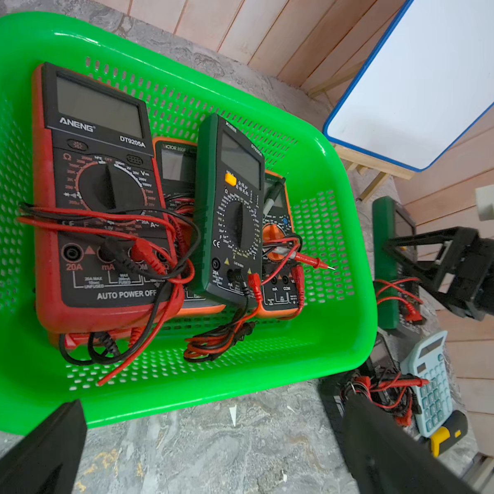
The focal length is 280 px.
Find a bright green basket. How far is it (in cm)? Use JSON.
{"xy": [3, 374], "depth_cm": 14.3}
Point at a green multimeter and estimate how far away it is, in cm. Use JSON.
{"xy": [230, 161], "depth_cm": 26.7}
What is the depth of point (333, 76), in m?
0.543
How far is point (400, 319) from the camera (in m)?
0.350
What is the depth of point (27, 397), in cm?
14.3
